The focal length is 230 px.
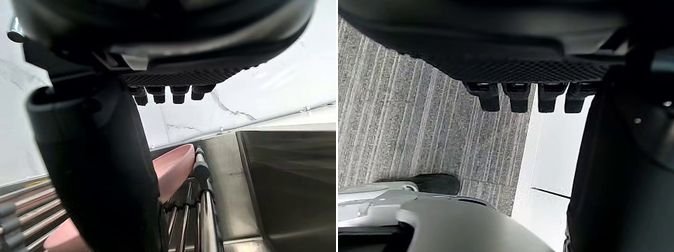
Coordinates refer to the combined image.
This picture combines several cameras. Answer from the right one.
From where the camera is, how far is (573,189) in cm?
5.9

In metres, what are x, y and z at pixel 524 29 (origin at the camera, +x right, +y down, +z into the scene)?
(0.004, -0.019, 0.048)

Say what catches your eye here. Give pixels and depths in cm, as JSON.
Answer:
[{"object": "grey floor", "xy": [368, 131], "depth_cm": 55.5}]

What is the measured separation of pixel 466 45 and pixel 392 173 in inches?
22.65

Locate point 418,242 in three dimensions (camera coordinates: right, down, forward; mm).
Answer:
(-23, 31, 61)

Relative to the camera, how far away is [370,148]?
0.552 m

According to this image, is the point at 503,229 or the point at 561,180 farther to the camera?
the point at 561,180

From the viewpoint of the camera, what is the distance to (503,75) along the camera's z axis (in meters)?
0.087

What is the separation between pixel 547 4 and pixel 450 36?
0.023 metres

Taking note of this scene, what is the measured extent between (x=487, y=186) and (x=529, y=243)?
0.574 metres

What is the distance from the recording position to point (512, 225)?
0.248ft

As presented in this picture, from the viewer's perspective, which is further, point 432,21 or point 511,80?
point 511,80

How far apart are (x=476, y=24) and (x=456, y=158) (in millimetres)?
579

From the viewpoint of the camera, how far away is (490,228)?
71 millimetres

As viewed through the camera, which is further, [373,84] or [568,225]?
[373,84]

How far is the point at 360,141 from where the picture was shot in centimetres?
54.8

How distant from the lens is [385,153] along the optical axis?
0.559 m

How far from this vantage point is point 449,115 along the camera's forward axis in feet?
2.008
